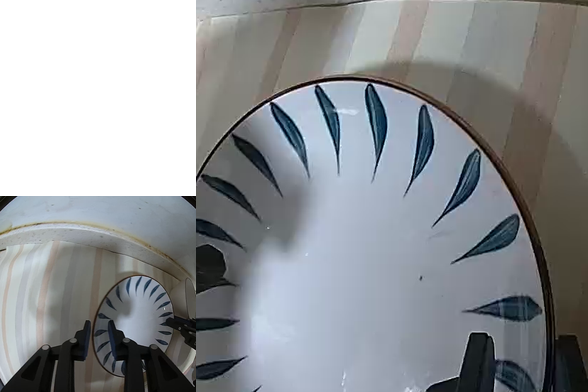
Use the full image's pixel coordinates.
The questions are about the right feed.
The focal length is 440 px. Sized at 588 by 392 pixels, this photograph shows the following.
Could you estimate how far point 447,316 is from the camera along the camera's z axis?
150 mm

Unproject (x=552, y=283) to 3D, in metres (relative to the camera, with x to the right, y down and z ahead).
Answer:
(0.051, 0.028, 0.132)

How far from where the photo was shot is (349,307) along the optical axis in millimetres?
174

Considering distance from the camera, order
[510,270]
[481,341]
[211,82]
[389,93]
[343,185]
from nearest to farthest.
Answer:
[481,341] → [510,270] → [389,93] → [343,185] → [211,82]

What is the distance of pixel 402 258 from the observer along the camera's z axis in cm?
16.4

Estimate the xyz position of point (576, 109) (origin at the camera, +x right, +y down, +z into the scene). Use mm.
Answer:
(60, -30, 136)

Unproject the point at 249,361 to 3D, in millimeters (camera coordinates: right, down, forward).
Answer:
(-72, 74, 191)

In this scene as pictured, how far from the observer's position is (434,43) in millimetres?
169

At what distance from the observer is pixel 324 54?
19.9cm

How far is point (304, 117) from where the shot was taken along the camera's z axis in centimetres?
17.8

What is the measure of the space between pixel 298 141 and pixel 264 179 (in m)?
0.026

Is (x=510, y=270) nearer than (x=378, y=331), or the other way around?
(x=510, y=270)

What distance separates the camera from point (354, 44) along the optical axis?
0.190 meters

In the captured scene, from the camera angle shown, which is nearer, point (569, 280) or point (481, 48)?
point (569, 280)

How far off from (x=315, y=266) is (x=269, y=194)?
4.0 cm

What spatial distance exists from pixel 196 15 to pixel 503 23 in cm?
20.1

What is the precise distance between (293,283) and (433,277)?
0.221 ft

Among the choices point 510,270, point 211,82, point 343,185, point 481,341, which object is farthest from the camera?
point 211,82

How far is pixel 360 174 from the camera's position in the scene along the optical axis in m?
0.174

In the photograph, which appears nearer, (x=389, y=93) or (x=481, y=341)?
(x=481, y=341)

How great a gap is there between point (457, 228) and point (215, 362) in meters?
0.136

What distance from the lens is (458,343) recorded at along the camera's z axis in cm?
14.5

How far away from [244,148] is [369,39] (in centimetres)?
7.3
